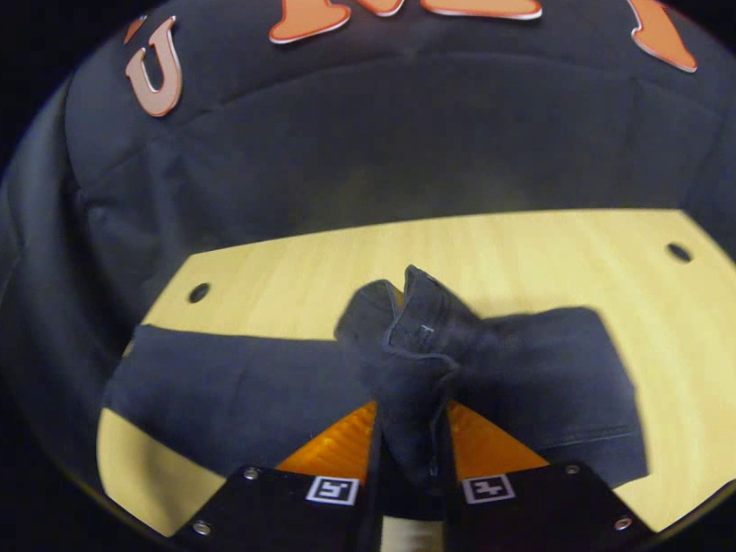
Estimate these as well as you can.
Query: In three-dimensional space, how far apart are pixel (x=238, y=237) and pixel (x=351, y=269)?
Result: roughly 277 mm
Query: Pixel (x=354, y=112) or pixel (x=351, y=269): which one is farther away from the camera?
Result: pixel (x=351, y=269)
Query: Calculate the distance from pixel (x=404, y=65) to pixel (x=354, y=112).
Result: roughly 106 mm
Query: More than 100 mm between the camera and pixel (x=425, y=67)?
Result: yes
Query: Tell me how far into the scene pixel (x=600, y=162) sits, measured from the camera.
Result: roughly 321 mm
Query: What's the camera depth reading for pixel (x=404, y=65)?
Result: roughly 280 mm
Query: For this image, determine the depth of pixel (x=238, y=237).
Result: roughly 549 mm
Query: What's the depth to pixel (x=313, y=465)?
Result: roughly 83 mm
